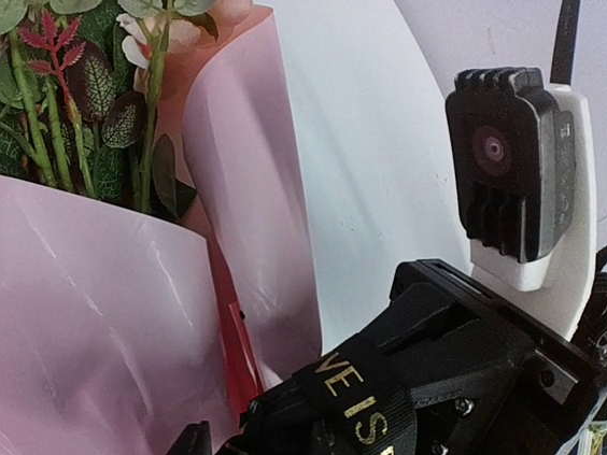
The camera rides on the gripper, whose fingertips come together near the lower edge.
gripper tip distance to the paper at pixel (70, 355)	2.4 inches
range to the flowers at pixel (59, 97) from gripper tips	5.6 inches
lateral move to align with the ribbon at pixel (361, 414)	1.0 inches right
